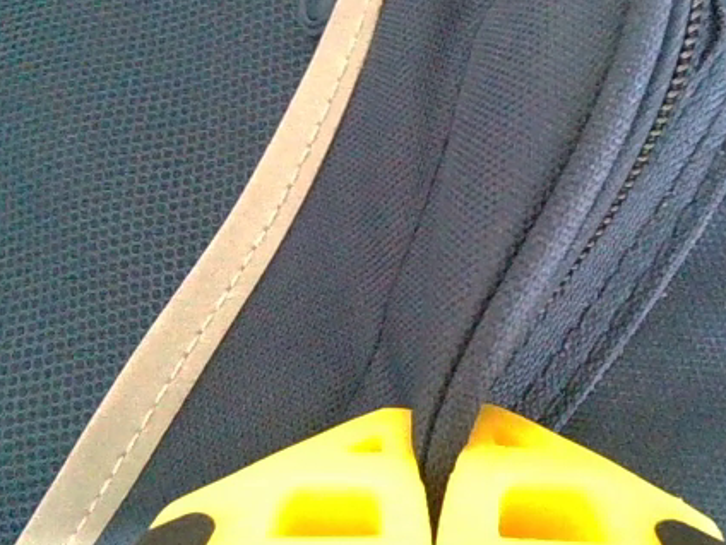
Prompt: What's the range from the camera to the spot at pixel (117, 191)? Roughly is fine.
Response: Approx. 12 centimetres

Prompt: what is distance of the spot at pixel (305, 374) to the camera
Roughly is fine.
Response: Approx. 12 centimetres

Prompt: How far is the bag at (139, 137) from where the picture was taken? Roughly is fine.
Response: Approx. 12 centimetres

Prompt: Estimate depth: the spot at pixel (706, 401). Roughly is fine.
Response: Approx. 10 centimetres

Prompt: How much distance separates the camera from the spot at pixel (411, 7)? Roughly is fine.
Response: Approx. 11 centimetres

